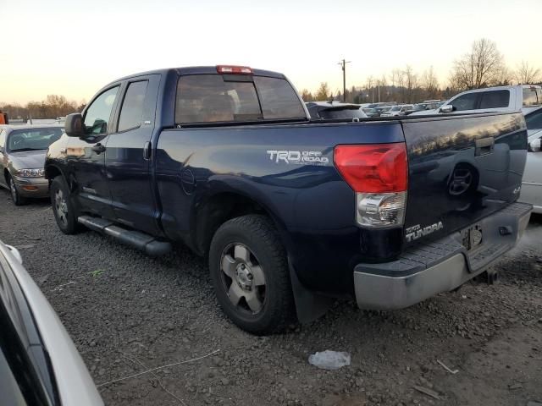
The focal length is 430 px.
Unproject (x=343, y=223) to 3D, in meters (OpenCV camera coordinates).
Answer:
(0.40, 0.11, 2.39)

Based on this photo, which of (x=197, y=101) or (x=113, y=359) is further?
(x=197, y=101)

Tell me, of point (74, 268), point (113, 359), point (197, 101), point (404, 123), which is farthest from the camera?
point (74, 268)

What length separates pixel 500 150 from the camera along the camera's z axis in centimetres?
309

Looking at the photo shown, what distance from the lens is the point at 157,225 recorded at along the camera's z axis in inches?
153

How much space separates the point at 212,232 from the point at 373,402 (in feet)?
5.69

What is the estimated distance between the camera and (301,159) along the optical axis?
2.53 m

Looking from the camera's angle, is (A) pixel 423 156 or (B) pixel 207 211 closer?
(A) pixel 423 156

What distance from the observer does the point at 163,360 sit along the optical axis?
9.53 feet

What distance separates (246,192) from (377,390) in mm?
1454

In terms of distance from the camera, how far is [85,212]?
5.44m

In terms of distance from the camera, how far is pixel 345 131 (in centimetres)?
235

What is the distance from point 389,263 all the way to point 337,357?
0.89 metres

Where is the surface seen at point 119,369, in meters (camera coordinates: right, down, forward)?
(-0.99, 1.09, 2.82)

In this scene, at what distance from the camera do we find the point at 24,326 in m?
1.42

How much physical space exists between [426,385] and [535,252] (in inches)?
111

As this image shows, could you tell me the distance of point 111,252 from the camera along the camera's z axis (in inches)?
205

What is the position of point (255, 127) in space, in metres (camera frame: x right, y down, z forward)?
(-0.11, -0.51, 2.90)

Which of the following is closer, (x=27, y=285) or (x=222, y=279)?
(x=27, y=285)

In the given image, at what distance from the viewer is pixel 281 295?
9.35ft

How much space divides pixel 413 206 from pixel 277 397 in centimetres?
135

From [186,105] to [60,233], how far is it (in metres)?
3.49

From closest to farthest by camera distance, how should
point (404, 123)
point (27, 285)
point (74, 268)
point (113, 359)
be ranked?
point (27, 285) → point (404, 123) → point (113, 359) → point (74, 268)
